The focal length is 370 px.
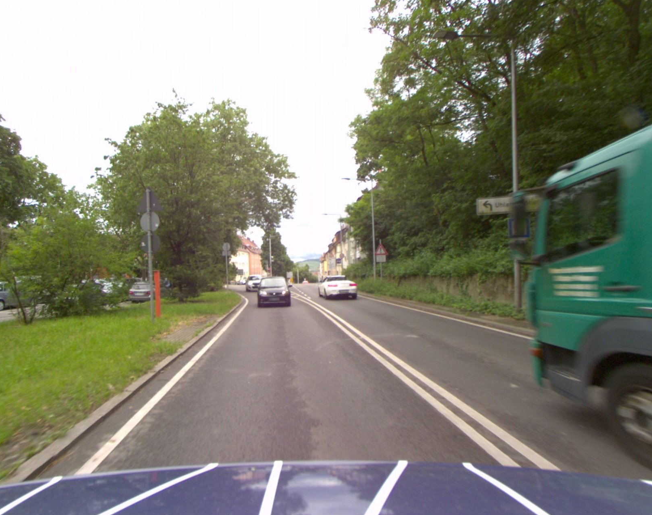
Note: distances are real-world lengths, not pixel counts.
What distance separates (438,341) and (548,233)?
23.6 feet

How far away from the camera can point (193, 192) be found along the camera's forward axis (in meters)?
18.2

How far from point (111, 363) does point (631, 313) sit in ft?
23.2

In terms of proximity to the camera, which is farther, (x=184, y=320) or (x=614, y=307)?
(x=184, y=320)

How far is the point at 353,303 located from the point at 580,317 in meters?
10.3

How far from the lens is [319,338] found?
918 centimetres

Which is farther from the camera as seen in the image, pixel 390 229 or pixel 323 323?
pixel 390 229

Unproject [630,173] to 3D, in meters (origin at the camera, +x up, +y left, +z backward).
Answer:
(0.59, -2.15, -3.00)

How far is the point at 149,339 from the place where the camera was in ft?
27.7

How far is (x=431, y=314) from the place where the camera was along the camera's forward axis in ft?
44.2

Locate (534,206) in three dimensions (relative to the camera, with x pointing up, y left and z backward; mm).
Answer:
(1617, -6734, -13313)

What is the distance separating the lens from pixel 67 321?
10336mm

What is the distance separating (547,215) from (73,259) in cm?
1645

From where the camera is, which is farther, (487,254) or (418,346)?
(487,254)

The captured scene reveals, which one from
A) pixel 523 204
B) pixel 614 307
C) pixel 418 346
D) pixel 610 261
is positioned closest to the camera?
pixel 610 261

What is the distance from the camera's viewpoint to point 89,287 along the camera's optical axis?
1153 cm

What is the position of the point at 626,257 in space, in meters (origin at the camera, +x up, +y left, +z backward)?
(-0.01, -2.21, -3.10)

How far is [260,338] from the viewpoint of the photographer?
9405 millimetres

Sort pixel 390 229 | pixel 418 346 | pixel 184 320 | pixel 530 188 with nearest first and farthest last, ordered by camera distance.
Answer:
pixel 418 346
pixel 184 320
pixel 530 188
pixel 390 229

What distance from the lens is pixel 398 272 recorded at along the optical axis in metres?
23.1

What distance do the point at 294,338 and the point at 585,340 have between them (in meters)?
6.09

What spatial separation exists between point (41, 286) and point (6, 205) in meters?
30.8

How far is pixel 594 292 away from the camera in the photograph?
968 cm
